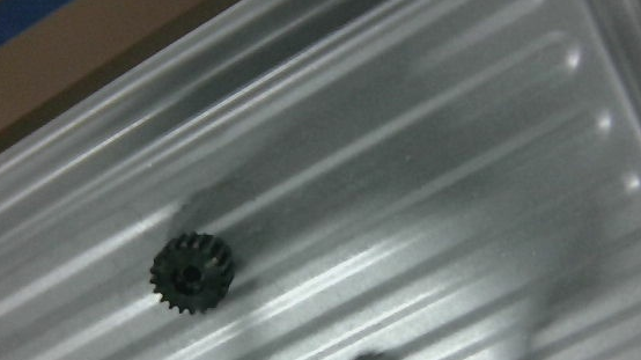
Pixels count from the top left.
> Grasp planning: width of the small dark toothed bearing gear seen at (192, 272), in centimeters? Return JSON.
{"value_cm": 2.2}
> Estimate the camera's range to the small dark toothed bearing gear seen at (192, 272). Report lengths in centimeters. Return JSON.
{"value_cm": 15.0}
